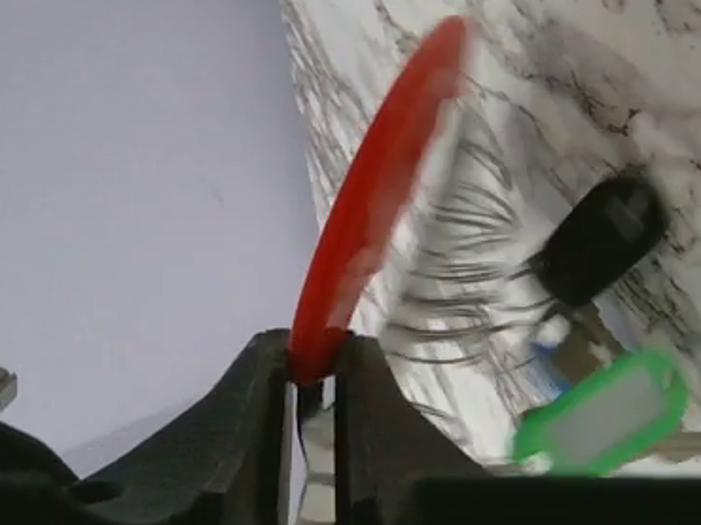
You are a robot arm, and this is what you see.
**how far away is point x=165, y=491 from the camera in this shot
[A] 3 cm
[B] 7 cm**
B

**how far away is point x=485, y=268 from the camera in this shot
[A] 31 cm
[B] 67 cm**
A

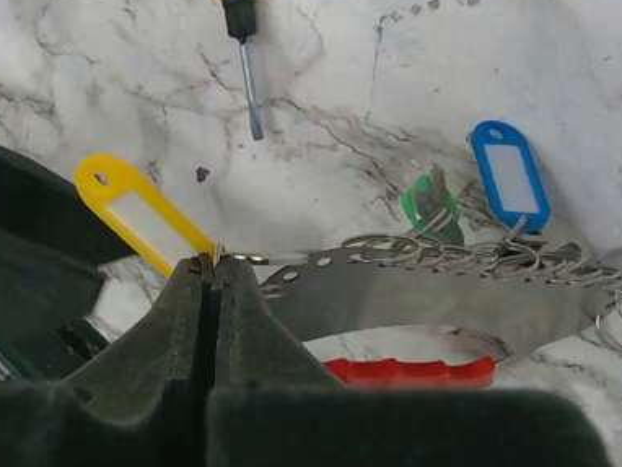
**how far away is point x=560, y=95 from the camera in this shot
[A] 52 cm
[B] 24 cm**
B

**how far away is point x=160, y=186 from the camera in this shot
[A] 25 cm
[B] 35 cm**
B

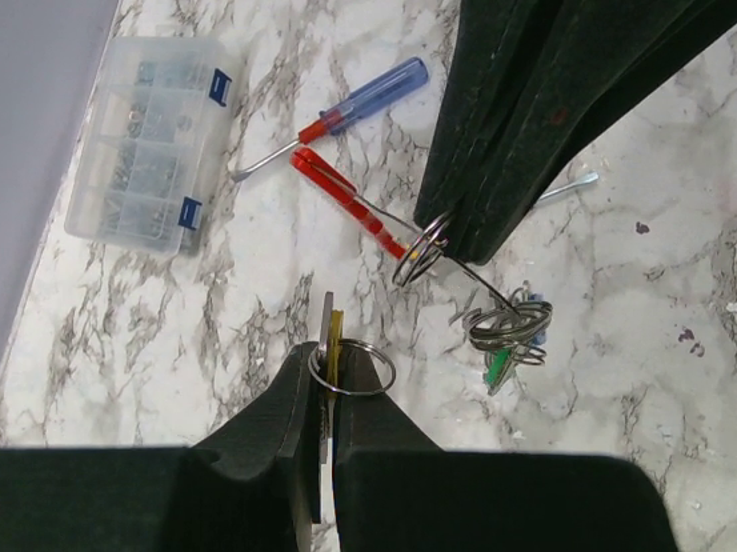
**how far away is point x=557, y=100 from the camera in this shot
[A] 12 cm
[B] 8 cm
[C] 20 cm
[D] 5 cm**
B

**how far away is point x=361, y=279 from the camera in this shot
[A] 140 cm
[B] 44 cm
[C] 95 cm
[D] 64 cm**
B

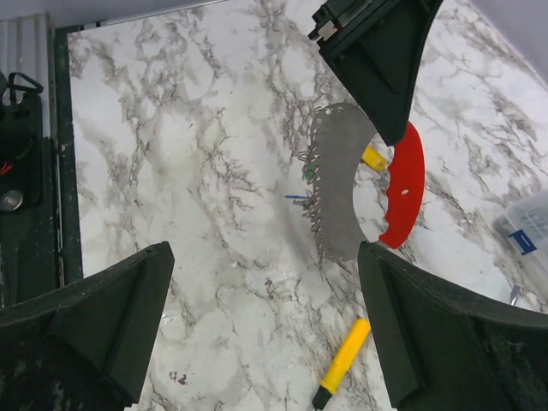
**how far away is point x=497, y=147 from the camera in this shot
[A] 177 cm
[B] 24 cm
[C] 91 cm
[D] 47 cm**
D

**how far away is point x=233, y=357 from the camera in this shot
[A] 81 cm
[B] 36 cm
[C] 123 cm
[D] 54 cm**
B

